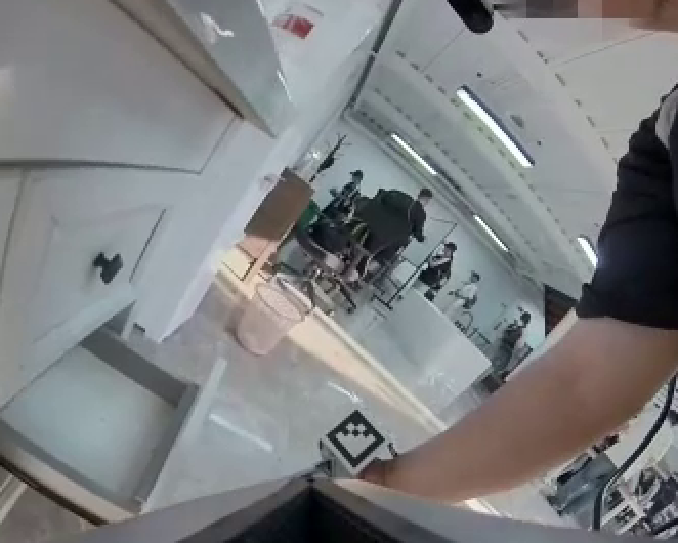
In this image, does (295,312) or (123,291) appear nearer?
(123,291)

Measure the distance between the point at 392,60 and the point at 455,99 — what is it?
1.02m

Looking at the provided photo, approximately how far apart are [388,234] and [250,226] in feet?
3.88

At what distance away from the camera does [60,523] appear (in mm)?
339

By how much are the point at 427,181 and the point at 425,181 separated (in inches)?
1.63

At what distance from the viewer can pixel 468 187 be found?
608.9 cm

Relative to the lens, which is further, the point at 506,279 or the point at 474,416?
the point at 506,279

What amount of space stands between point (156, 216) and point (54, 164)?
0.23 metres

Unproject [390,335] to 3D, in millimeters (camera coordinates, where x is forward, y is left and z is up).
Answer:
(3847, -655, -790)

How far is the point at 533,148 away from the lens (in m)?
3.73

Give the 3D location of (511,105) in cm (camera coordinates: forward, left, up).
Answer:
(333.5, -199.9, 198.7)

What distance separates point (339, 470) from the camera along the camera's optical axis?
301 millimetres

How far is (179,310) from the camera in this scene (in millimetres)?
992

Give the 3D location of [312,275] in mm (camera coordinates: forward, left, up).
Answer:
(2648, 225, -32)

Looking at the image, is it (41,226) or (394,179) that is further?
(394,179)

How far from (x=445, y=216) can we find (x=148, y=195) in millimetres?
6235

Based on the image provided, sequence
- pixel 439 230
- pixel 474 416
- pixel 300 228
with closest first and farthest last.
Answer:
pixel 474 416 → pixel 300 228 → pixel 439 230

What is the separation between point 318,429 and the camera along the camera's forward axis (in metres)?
1.23

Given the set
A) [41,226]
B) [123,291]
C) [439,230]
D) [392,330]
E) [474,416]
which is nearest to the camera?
[41,226]

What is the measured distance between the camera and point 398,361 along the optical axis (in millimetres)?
3097

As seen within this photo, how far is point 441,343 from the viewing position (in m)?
3.90

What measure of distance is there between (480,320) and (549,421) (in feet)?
20.46

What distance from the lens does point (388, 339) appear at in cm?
359.2
